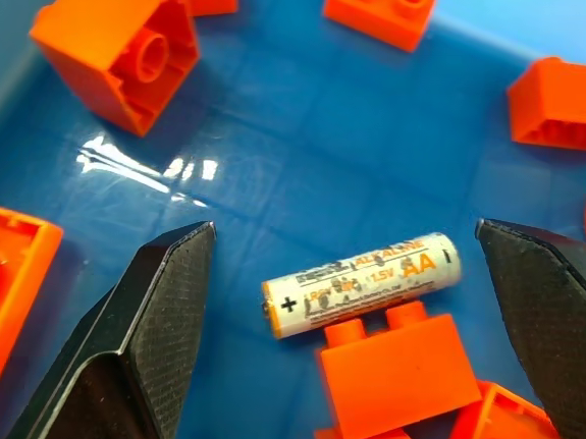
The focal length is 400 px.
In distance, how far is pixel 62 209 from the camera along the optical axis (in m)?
0.11

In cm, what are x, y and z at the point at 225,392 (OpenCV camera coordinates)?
(-1.7, 4.3, 10.0)

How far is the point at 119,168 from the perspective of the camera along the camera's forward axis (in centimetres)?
11.1

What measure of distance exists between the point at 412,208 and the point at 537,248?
44mm

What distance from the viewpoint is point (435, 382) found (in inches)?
3.54

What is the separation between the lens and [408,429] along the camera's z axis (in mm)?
101

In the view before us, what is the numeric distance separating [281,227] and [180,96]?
5.0 centimetres

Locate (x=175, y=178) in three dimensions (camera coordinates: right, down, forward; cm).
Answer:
(-3.3, -1.2, 11.3)

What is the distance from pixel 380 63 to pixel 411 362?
9.3 cm

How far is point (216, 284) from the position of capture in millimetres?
107

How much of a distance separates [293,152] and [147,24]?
5.3cm

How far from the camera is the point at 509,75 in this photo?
0.14 meters

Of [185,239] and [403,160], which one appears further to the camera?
[403,160]

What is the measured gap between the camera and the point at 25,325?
96 millimetres

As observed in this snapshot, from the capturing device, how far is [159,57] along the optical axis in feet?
0.34

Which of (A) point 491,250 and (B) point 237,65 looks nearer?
(A) point 491,250

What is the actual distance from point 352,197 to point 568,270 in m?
0.06

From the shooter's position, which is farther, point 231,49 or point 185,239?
point 231,49

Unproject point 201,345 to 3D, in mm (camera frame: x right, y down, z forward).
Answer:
(-23, 32, 102)

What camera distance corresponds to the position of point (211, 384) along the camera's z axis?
0.327ft
